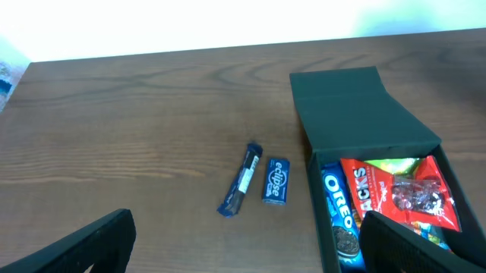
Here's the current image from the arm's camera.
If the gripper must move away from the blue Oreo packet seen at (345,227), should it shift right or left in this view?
left

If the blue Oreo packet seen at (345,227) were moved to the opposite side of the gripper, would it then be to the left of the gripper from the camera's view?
yes

